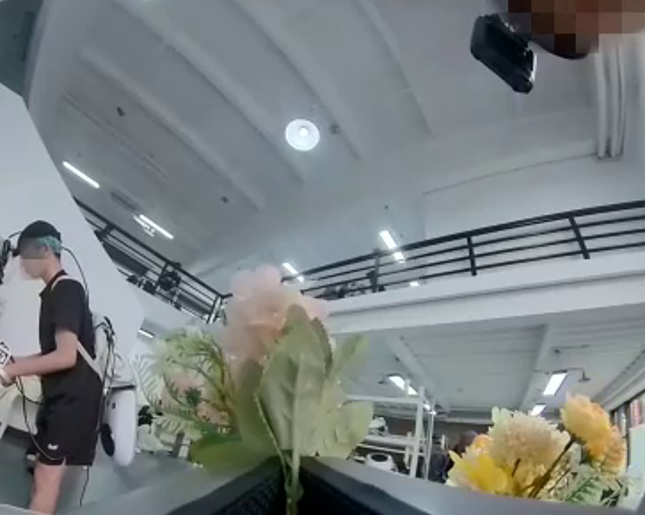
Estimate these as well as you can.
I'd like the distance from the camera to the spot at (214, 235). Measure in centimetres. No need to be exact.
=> 723 centimetres
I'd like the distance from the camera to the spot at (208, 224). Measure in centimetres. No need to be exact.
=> 696 centimetres
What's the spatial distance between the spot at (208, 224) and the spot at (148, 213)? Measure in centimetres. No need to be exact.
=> 180 centimetres
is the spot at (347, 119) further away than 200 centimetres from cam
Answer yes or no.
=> yes
